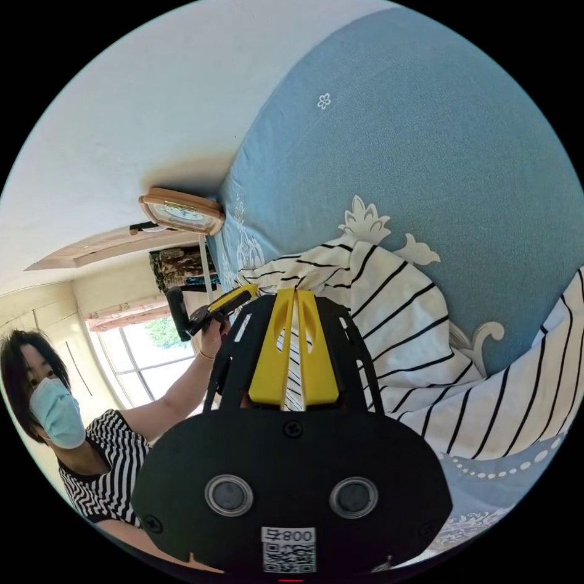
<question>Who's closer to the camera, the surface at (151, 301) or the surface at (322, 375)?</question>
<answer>It's the surface at (322, 375).</answer>
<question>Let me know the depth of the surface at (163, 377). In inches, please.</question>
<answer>Maybe 106.6 inches.</answer>
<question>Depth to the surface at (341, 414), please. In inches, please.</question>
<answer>1.9 inches or so.</answer>
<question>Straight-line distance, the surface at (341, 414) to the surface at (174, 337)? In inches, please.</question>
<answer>144.3 inches</answer>
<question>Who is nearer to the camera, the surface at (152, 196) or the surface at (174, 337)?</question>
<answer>The surface at (152, 196) is closer.</answer>
